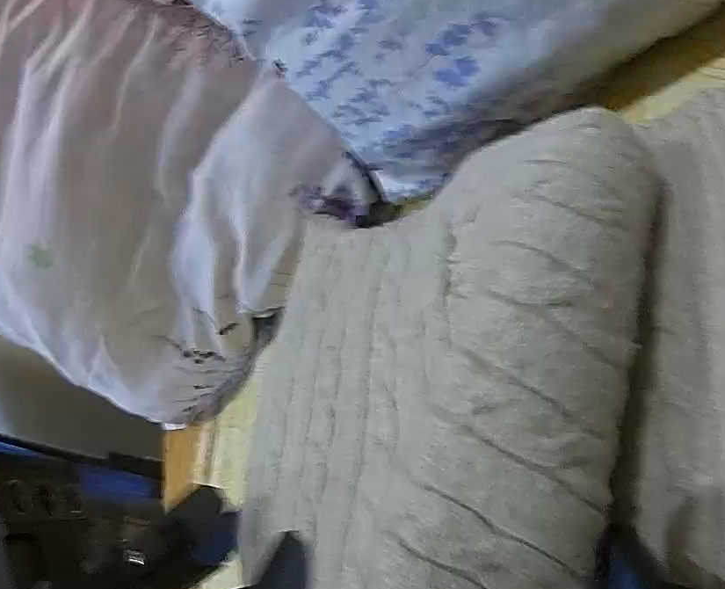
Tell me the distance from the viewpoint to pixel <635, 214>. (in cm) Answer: The depth is 11.9 cm.
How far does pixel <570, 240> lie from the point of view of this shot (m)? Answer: 0.113 m or so.
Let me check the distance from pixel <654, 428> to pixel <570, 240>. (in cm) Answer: Around 4.7 cm, point to point.
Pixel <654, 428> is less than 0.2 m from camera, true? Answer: Yep.
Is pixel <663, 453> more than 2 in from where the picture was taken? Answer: Yep.
